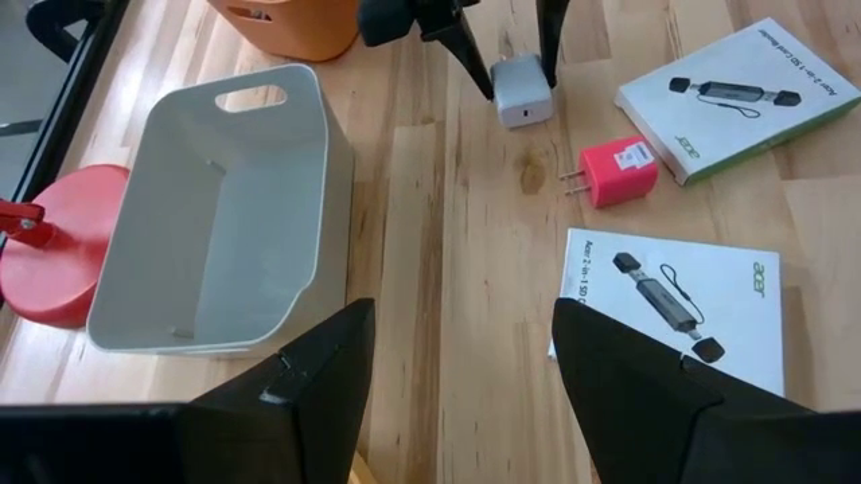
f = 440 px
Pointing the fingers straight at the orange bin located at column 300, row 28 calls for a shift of 127 millimeters to the left and 104 millimeters up.
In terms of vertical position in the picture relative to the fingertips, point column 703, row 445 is further down.
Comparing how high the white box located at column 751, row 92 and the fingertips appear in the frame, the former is higher.
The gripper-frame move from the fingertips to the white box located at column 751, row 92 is 205 millimeters to the right, 54 millimeters up and 215 millimeters forward.
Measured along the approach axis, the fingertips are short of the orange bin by 321 millimeters.
